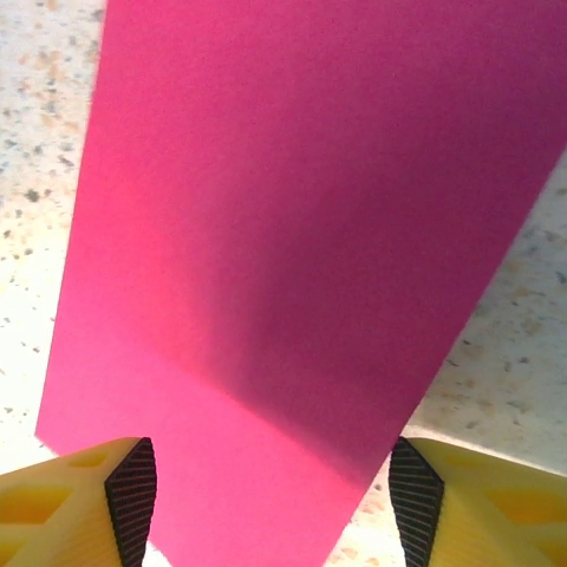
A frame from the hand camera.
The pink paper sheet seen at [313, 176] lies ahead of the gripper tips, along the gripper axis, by 2.7cm.
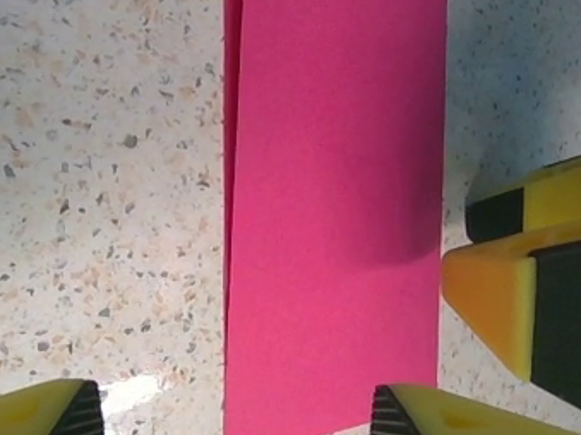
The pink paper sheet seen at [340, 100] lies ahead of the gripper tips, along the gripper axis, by 12.9cm.
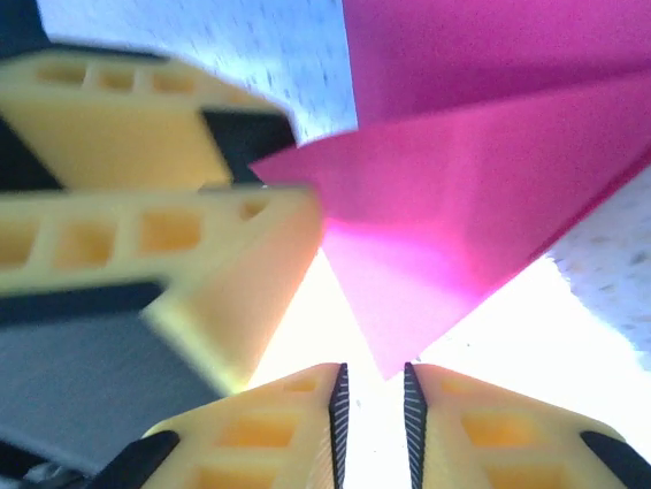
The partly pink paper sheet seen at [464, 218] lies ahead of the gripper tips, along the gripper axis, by 3.0cm.
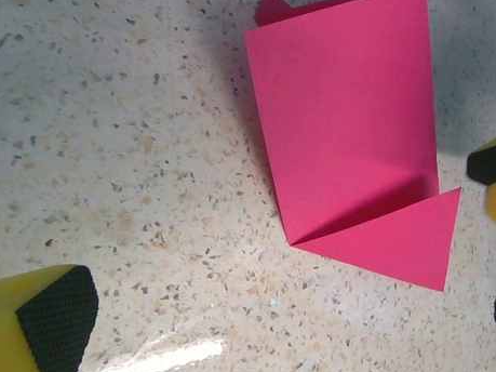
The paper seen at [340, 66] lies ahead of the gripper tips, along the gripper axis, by 10.2cm.
